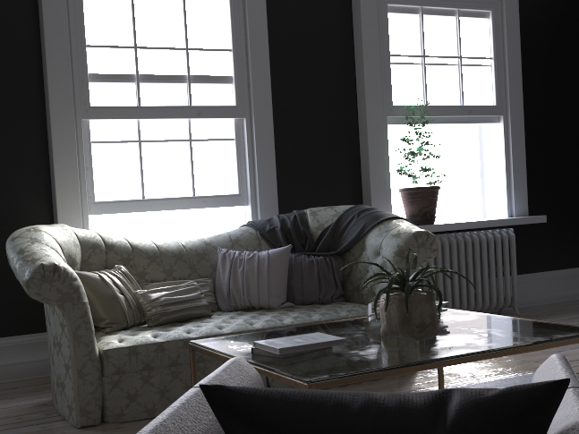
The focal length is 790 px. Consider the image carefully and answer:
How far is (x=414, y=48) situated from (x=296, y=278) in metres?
2.85

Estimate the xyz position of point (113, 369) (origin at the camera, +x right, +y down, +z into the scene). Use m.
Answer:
(-0.99, 0.86, 4.40)

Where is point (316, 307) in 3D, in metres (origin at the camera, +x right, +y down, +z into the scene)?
(0.18, 0.62, 5.48)

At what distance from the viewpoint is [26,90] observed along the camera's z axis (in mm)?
5787

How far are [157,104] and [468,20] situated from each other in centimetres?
326

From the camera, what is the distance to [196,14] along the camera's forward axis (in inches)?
250

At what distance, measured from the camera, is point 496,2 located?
25.7 feet

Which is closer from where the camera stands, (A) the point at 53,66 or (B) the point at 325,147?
(A) the point at 53,66

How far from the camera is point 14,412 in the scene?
4.72 metres

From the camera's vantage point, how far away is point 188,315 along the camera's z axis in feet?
16.8

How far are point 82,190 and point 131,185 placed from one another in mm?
420

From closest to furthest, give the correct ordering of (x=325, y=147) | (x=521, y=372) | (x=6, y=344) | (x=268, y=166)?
1. (x=521, y=372)
2. (x=6, y=344)
3. (x=268, y=166)
4. (x=325, y=147)

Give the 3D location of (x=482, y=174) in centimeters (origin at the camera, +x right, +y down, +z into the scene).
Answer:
(197, -43, 828)

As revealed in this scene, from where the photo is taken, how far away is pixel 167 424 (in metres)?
1.35

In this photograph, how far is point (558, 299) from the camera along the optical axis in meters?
8.29

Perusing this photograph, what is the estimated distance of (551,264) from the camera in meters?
8.31

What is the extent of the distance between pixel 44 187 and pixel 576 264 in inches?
218

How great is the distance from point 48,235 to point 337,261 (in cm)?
206

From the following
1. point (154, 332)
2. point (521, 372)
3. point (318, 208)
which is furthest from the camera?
point (318, 208)

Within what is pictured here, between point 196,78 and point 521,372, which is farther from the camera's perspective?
point 196,78

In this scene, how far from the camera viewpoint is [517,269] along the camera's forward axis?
8.08m

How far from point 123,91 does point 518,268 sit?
4.36m

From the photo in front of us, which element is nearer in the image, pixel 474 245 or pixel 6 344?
pixel 6 344
